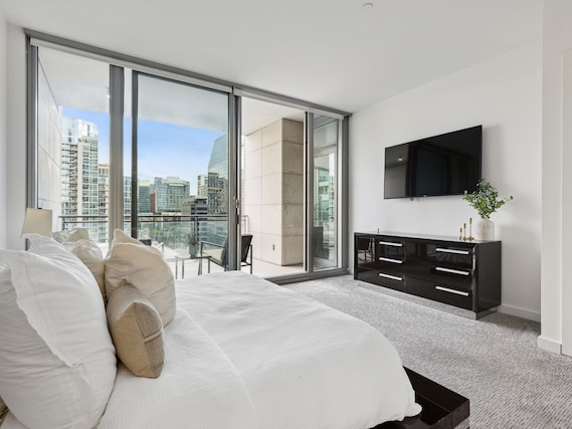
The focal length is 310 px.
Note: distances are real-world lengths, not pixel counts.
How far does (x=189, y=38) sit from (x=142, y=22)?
0.42 metres

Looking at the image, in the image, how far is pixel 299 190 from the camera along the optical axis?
254 inches

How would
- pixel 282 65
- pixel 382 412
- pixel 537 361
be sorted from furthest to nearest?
pixel 282 65
pixel 537 361
pixel 382 412

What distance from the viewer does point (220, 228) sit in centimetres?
416

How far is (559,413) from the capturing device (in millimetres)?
1585

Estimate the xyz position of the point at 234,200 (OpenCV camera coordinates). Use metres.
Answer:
(-0.68, -0.19, 4.20)

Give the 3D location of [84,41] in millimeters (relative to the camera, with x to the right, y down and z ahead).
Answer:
(-1998, -1724, 3188)

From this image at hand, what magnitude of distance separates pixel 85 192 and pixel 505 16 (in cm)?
442

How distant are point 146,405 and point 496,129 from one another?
3.92 m

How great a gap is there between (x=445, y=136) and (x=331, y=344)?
3396 millimetres

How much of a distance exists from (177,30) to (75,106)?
5.00ft

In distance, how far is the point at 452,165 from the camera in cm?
359

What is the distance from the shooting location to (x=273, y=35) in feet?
9.83

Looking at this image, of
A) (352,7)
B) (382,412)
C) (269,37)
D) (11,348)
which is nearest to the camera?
(11,348)

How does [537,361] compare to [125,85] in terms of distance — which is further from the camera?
[125,85]

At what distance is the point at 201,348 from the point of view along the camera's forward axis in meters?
1.10

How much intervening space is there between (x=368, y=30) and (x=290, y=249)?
4.17m

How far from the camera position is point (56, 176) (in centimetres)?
339

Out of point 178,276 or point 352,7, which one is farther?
point 178,276

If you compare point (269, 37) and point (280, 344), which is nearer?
point (280, 344)

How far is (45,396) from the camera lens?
73 cm

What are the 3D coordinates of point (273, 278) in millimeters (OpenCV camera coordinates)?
(-168, 935, 4535)

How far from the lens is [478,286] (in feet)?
9.75
